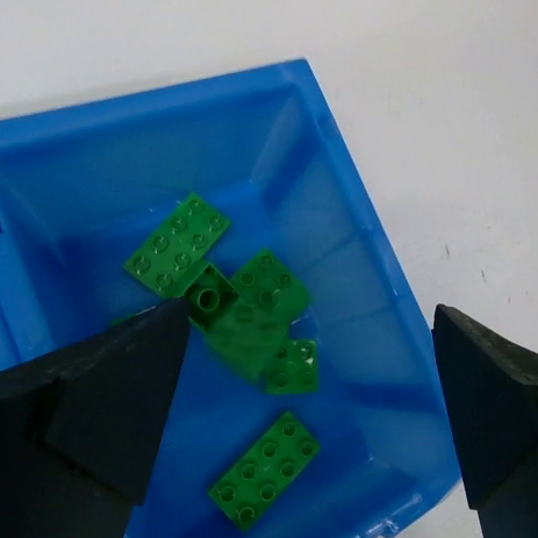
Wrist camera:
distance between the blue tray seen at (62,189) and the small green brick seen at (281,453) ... 0.184 m
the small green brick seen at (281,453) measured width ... 0.030 m
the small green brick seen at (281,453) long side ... 0.063 m
